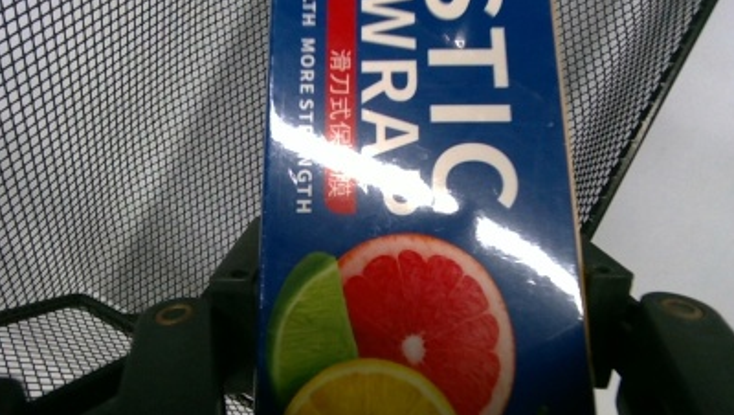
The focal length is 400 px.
Seen from the camera, the spot at (87, 155) lies at a depth of 20 cm.
The distance from the camera to the spot at (597, 37) is 17 cm.
Out of the spot at (378, 70) and the spot at (700, 226), the one further from the camera is the spot at (700, 226).
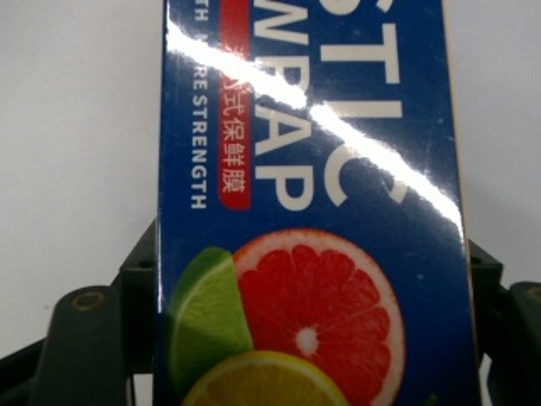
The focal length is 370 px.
Seen from the camera, the spot at (502, 148) lies at a depth of 13 cm.
The distance from the camera to the spot at (256, 29) is 6 cm.
Out of the spot at (273, 310) and the spot at (524, 49), the one further from the camera is the spot at (524, 49).
